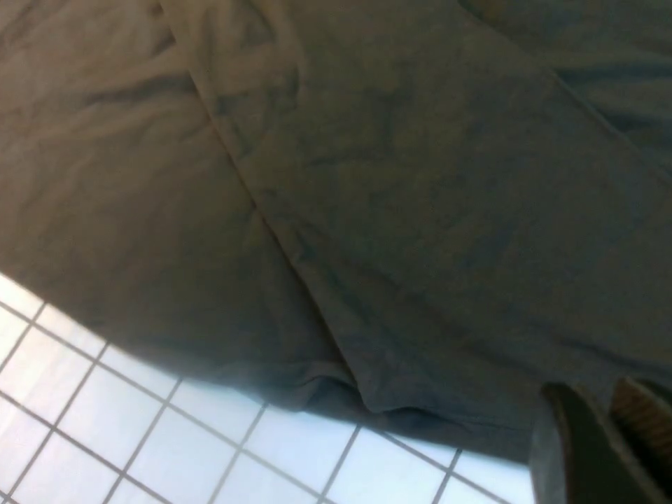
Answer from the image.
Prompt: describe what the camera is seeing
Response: A large piece of dark, wrinkled cloth with folds and seams covers most of the view. It lies on a white surface marked with a grid of dark lines, visible along the bottom left. Part of a dark gripper shows in the bottom right corner.

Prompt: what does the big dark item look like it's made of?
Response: Soft woven or knit fabric

Prompt: Is the spot at (428, 176) nearer the camera than the spot at (668, 313) is? Write 1 for yes and 0 for no.
Response: 0

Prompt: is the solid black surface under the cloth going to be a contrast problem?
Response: The surface under the cloth is white with dark grid lines, not solid black.

